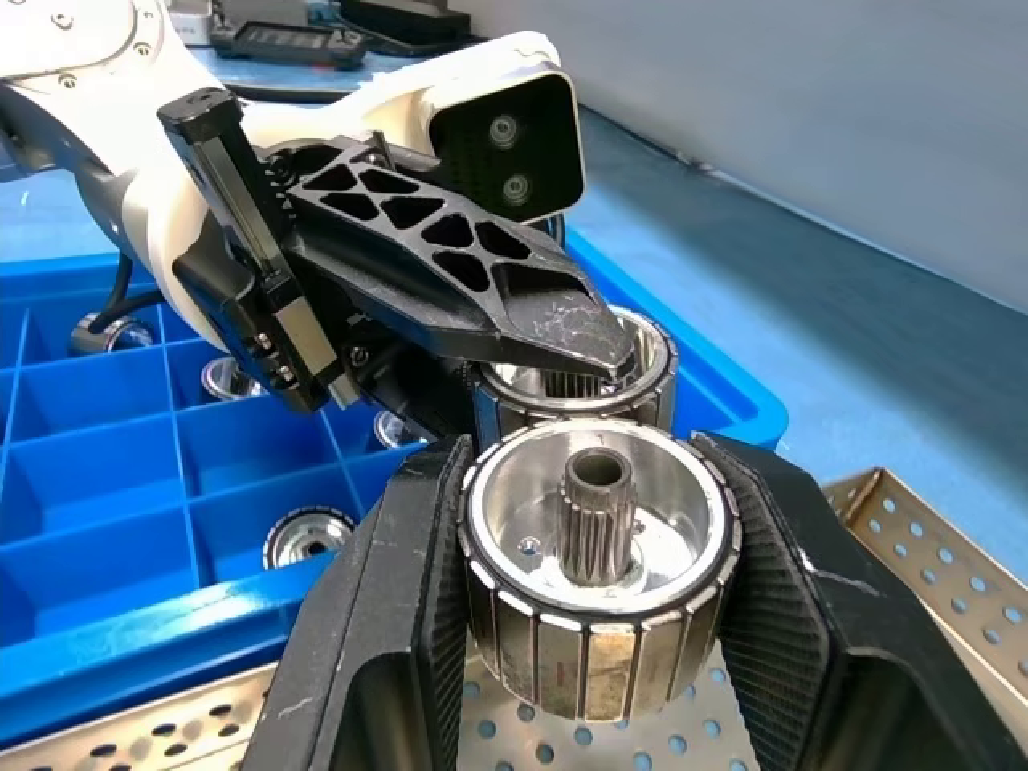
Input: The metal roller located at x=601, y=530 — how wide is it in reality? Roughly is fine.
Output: Approximately 3 cm
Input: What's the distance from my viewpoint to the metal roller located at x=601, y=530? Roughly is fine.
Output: Approximately 7 cm
